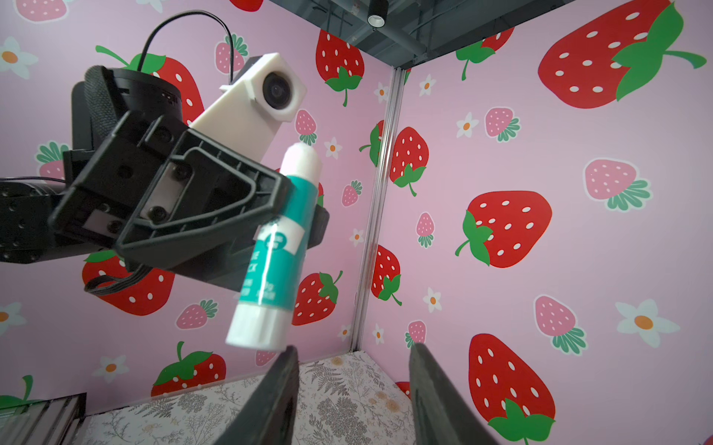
The object referred to as the small white cap at (261, 323) is roughly 2cm long.
From the lens, the small white cap at (261, 323) is about 9cm away.
